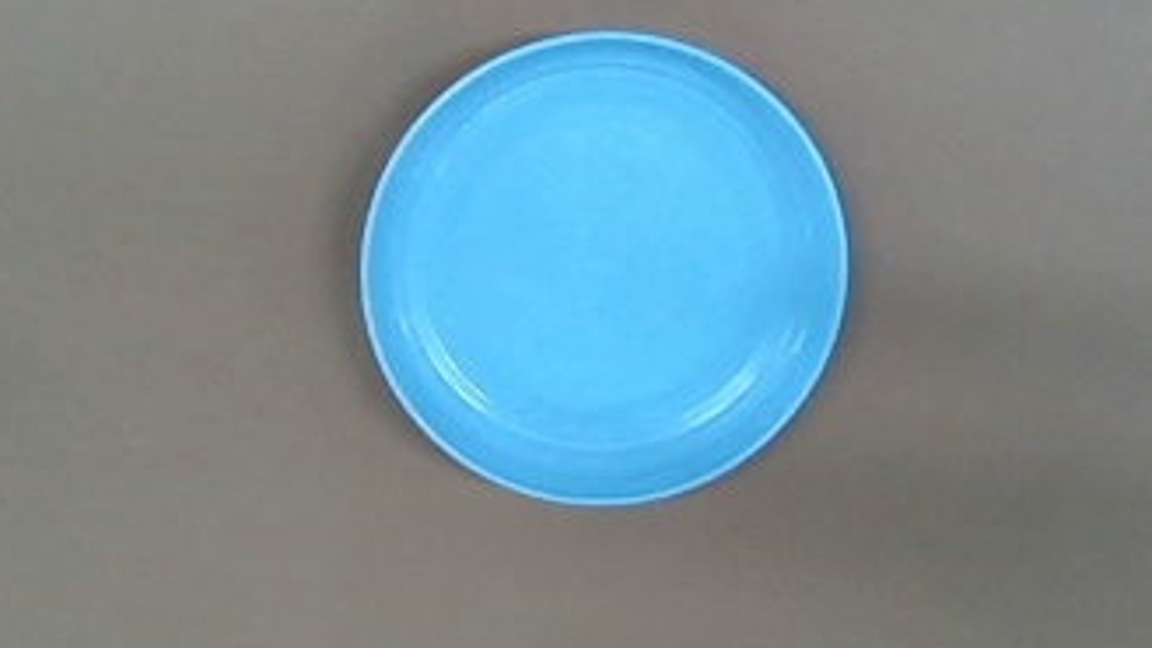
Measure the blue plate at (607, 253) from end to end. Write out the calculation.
Physical size ≈ 19.7 cm
Edge pixels: (362, 267), (845, 267)
Size in pixels = 845 - 362 = 483 px
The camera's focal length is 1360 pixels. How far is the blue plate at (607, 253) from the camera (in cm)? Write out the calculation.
Depth = focal length × physical size / size in pixels = 1360 × 19.7 / 483 = 55.5 cm
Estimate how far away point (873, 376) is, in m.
0.588
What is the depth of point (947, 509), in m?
0.603
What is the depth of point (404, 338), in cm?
55.9
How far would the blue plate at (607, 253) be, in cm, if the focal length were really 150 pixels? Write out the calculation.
Depth = focal length × physical size / size in pixels = 150 × 19.7 / 483 = 6.1 cm
